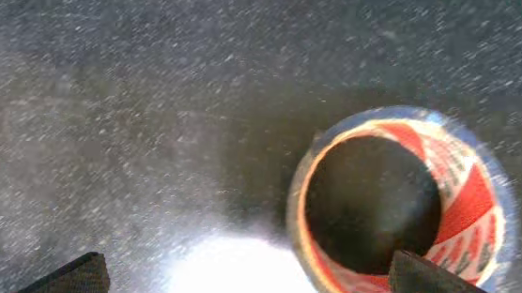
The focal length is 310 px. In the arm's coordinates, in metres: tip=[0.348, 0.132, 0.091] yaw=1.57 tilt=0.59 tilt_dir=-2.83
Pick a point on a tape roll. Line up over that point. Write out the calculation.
Tape roll: at (468, 208)
Where the gripper would land: (280, 222)
Gap right in the picture ~ 0.088 m
Gap up in the picture ~ 0.014 m
Picture right, in the arm's axes = (cos(yaw), sin(yaw)) = (cos(1.57), sin(1.57)) = (0.001, 1.000)
Picture up, in the arm's axes = (-sin(yaw), cos(yaw)) = (-1.000, 0.001)
Move = gap right * picture right + gap up * picture up = 0.088 * (0.001, 1.000) + 0.014 * (-1.000, 0.001) = (-0.014, 0.088) m
Goal = tip + move = (0.348, 0.132) + (-0.014, 0.088) = (0.334, 0.220) m
Distance to move = sqrt((-0.014)**2 + 0.088**2) = 0.089 m
Lined up before the move (within 0.02 m)? 0.089 >= 0.02, so no
